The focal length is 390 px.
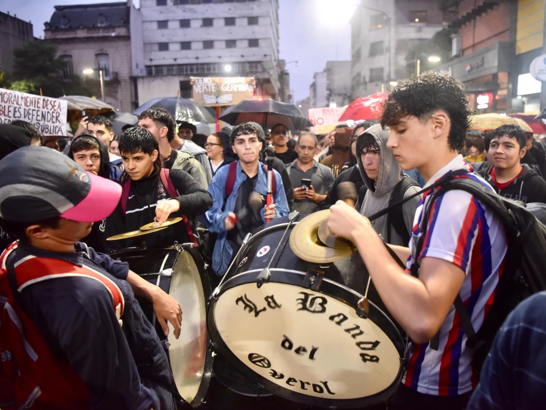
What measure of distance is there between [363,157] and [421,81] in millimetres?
1379

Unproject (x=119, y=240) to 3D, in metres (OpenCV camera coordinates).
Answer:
(-0.98, 0.22, 2.50)

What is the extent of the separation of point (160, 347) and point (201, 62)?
2150 inches

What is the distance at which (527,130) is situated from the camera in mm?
8554

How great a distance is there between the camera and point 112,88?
4610cm

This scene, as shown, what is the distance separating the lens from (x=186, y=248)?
2.83 meters

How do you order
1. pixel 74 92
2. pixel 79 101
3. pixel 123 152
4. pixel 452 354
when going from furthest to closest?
pixel 74 92 > pixel 79 101 > pixel 123 152 > pixel 452 354

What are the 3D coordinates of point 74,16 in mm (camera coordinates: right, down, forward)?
(-27560, -26202, 54425)

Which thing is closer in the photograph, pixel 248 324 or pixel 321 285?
pixel 321 285

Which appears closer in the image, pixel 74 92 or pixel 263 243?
pixel 263 243

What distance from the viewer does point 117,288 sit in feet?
5.03

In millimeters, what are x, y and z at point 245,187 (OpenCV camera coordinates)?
(-302, -195, 4265)

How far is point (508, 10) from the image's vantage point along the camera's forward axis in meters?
21.1

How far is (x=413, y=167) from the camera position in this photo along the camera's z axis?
1681 mm

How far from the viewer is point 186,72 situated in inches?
2016

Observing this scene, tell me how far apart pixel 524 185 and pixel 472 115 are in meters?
2.69

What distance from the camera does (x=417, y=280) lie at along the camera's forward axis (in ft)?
4.51

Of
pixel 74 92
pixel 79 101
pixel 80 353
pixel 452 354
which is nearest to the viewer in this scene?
pixel 80 353

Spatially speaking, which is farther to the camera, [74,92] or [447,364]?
[74,92]

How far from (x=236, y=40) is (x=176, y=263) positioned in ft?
185

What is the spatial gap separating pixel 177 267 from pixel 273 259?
978mm

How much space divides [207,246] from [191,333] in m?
1.59

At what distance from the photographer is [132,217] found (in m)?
3.15
